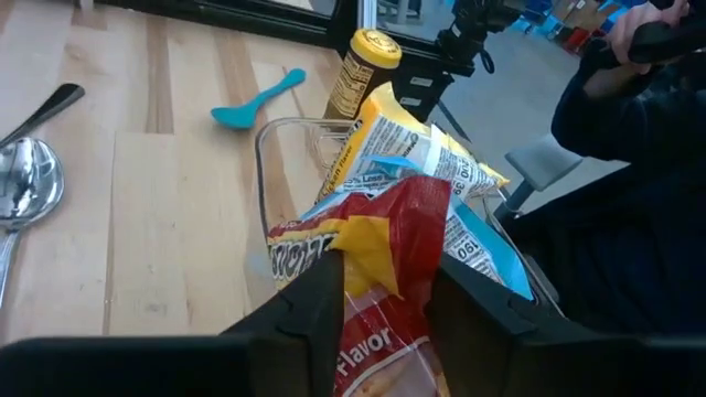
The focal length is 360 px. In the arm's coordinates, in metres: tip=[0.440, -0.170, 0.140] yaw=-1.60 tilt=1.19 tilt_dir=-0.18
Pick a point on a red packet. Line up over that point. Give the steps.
Red packet: at (386, 236)
Going straight down, the gripper lands at: (388, 264)
Error right in the picture ≈ -0.008 m
Error up in the picture ≈ -0.005 m, after correcting for the viewing angle (in raw pixels, the point is above the landing spot)
Picture right, in the arm's axes = (cos(yaw), sin(yaw)) = (cos(-1.60), sin(-1.60)) = (-0.029, -1.000)
Picture up, in the arm's axes = (-sin(yaw), cos(yaw)) = (1.000, -0.029)
Move = error right × picture right + error up × picture up = -0.008 × (-0.029, -1.000) + (-0.005) × (1.000, -0.029) = (-0.005, 0.008) m
Goal = tip + move = (0.440, -0.170) + (-0.005, 0.008) = (0.435, -0.162) m
Length of the move = √((-0.005)² + 0.008²) = 0.009 m
Already lined up (within 0.02 m)? 0.009 < 0.02, so yes
